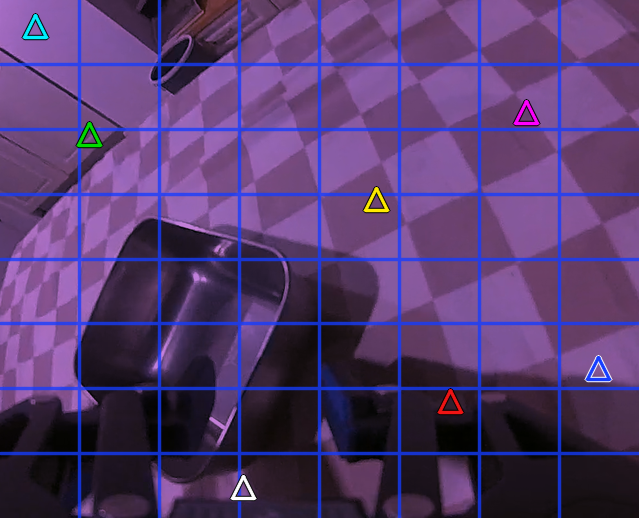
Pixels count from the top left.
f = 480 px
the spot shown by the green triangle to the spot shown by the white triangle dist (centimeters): 233.7
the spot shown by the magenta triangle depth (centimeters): 23.0
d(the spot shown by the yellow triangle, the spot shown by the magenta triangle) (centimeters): 9.7
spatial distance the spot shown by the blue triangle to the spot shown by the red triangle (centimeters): 6.7
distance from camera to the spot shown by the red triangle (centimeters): 20.0
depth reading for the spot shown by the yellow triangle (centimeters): 26.5
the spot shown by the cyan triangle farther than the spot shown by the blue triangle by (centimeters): 138.6
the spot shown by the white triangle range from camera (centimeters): 23.2
